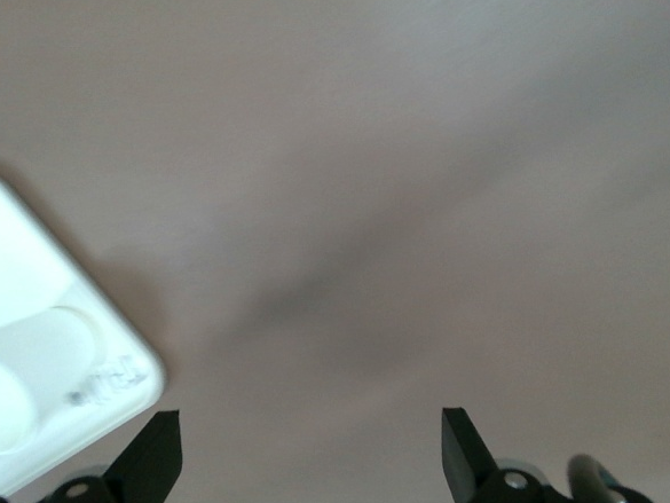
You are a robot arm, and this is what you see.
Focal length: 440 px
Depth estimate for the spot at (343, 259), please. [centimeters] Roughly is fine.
29 centimeters or so.
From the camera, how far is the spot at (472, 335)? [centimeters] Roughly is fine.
The camera is 30 centimeters from the spot at (472, 335).
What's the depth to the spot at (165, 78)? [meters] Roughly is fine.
0.27 meters from the camera.
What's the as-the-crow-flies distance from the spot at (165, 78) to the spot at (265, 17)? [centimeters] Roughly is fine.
Close to 7 centimeters.
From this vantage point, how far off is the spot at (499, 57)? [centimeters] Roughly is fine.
Its depth is about 24 centimeters.
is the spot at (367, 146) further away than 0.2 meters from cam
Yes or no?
yes
